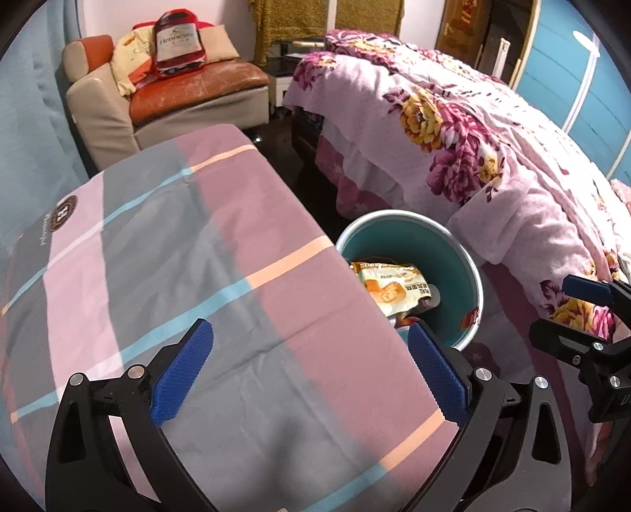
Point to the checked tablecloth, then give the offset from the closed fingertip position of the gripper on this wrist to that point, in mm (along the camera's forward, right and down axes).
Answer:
(196, 256), offset (102, -116, -35)

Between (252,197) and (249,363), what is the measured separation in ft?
0.62

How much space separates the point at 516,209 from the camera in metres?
0.26

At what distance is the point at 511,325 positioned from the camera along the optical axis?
321mm

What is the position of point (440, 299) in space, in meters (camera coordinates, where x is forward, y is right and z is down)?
(0.387, 0.237, 0.077)

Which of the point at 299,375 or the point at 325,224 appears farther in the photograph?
the point at 325,224

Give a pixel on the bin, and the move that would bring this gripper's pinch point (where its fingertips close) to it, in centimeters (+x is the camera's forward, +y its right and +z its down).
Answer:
(394,236), offset (25.6, 14.2, -6.9)

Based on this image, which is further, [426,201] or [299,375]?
[426,201]

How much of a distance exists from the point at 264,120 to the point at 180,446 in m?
1.25

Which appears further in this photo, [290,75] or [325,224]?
[290,75]

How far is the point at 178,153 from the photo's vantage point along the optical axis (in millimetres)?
332

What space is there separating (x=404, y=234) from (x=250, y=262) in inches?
10.43

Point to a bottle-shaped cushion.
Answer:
(175, 39)

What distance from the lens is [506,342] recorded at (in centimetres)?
34.9

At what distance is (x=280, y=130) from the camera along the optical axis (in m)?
1.31

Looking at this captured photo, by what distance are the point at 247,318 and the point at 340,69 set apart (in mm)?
605

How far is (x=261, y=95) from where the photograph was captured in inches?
36.30

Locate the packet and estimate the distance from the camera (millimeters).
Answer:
(390,284), 370 millimeters

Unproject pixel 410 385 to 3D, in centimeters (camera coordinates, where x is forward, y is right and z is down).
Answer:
(17.8, 8.9, 11.3)

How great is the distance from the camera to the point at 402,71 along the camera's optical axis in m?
0.44

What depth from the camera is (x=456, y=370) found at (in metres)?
0.07
